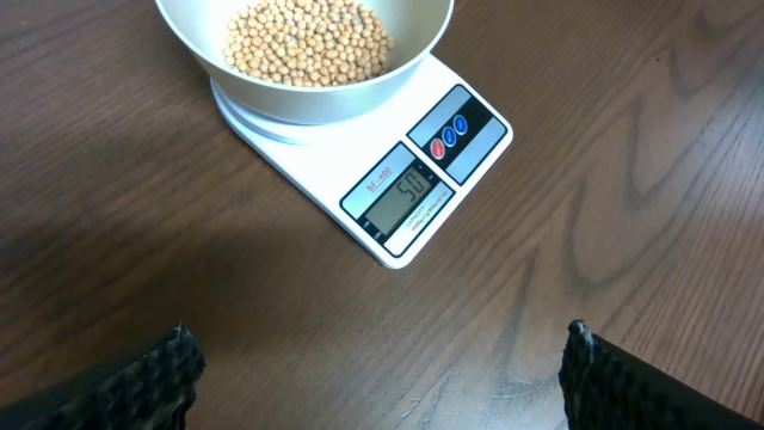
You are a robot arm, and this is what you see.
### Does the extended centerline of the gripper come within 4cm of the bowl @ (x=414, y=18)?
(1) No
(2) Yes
(1) No

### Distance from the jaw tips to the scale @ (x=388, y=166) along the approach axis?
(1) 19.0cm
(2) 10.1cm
(1) 19.0cm

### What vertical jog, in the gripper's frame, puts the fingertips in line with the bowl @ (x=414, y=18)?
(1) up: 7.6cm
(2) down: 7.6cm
(1) up: 7.6cm

